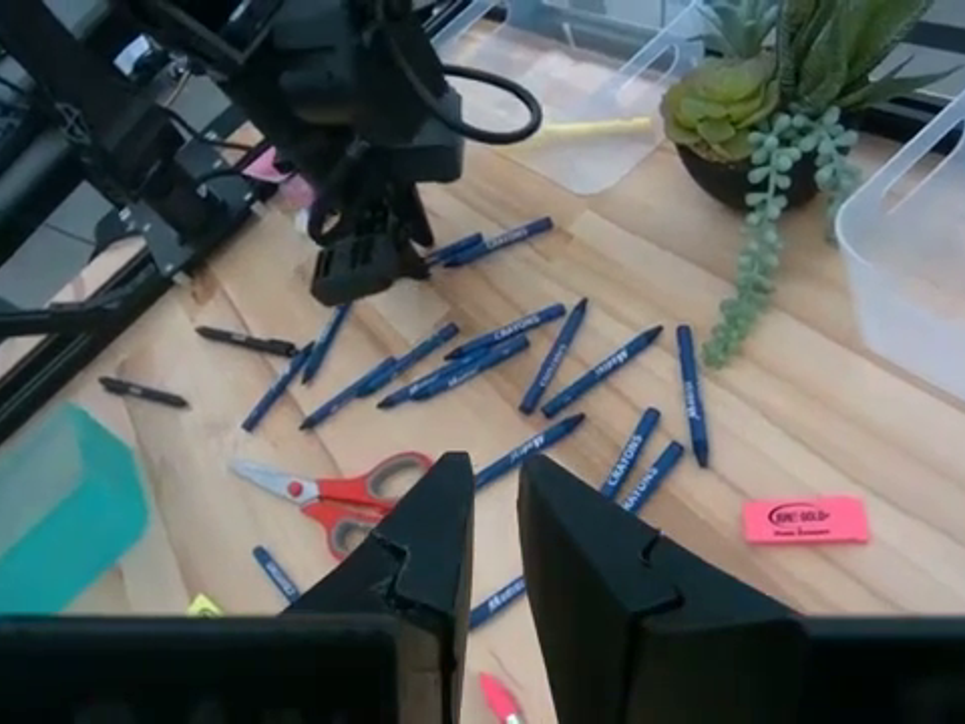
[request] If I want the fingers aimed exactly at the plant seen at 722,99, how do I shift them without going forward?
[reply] 14.8 cm right, 6.9 cm up
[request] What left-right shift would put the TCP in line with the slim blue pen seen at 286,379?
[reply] 13.0 cm left
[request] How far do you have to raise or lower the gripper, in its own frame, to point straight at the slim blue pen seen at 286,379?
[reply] 13.4 cm down
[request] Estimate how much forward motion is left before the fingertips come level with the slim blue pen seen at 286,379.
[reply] 38.2 cm
